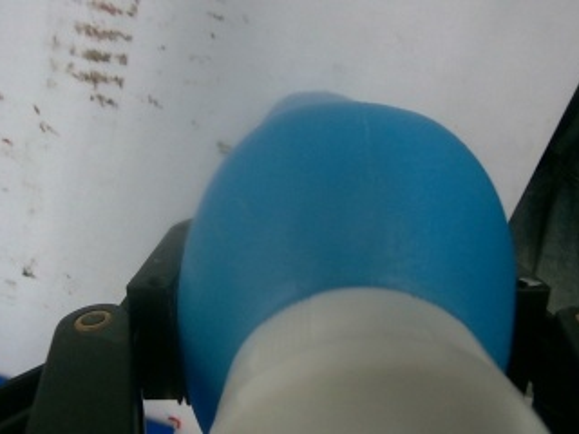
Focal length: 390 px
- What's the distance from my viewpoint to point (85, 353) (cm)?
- ~6.1 cm
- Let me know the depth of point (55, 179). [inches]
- ~8.5 in
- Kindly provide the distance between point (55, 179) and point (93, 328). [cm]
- ~18.3 cm
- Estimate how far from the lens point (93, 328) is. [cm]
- ~6.7 cm
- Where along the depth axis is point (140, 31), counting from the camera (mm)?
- ~196 mm
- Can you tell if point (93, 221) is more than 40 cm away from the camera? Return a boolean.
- false
